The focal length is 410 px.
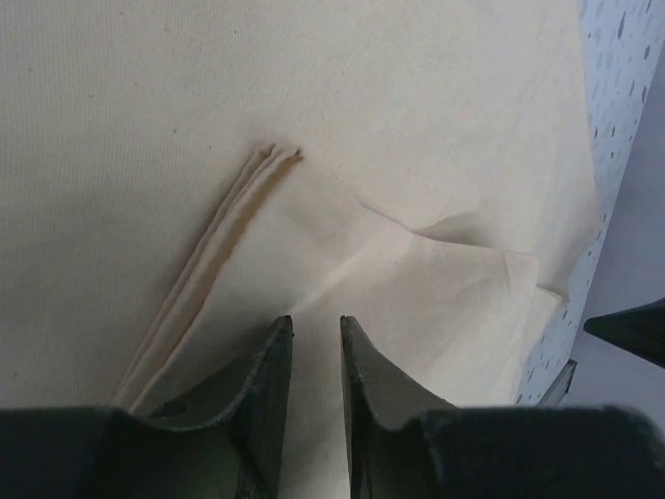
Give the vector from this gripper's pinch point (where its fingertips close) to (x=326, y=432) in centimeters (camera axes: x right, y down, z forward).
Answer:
(0.3, 5.1, 2.0)

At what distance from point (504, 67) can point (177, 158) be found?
18.9cm

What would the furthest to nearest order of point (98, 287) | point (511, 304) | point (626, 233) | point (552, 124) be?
point (626, 233) → point (552, 124) → point (511, 304) → point (98, 287)

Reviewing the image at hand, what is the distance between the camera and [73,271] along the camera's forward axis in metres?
0.097

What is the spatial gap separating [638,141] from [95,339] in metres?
0.650

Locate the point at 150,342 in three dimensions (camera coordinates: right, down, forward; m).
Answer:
(-0.055, 0.026, 0.117)

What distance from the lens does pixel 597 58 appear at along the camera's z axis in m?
0.329

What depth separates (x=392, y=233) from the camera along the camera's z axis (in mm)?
185

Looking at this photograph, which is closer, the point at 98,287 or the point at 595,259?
the point at 98,287

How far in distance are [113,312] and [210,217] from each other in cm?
3.6

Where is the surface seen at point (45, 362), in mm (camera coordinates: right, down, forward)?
(-72, 27, 98)

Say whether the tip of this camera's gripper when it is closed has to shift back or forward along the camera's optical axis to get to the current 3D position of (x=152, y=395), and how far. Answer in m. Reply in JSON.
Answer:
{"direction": "back", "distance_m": 0.030}

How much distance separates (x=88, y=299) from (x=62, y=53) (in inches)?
2.24

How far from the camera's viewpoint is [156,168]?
10.4cm

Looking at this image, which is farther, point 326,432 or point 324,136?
point 326,432

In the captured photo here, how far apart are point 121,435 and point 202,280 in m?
0.086

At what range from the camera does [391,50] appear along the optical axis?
0.152 m

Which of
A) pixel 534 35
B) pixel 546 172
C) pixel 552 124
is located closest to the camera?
pixel 534 35

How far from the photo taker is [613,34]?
0.338 meters

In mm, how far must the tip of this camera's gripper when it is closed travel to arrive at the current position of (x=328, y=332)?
20

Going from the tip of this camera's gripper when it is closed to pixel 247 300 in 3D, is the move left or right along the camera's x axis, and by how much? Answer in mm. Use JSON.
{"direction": "left", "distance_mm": 22}

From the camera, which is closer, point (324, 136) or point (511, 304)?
point (324, 136)

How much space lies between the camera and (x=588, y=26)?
29.4 cm

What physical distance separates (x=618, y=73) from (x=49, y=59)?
462 mm

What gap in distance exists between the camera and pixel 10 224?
0.086 meters

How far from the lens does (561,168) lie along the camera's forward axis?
340 millimetres

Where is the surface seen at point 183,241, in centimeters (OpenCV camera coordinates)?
(-4.4, -0.3, 11.5)
